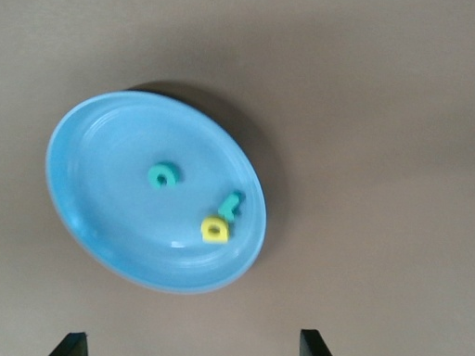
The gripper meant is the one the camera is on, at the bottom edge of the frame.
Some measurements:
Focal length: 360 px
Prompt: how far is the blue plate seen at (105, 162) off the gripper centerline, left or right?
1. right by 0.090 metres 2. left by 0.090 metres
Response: 2

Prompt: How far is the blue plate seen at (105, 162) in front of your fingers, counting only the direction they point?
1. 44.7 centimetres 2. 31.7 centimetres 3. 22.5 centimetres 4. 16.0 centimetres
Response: 4

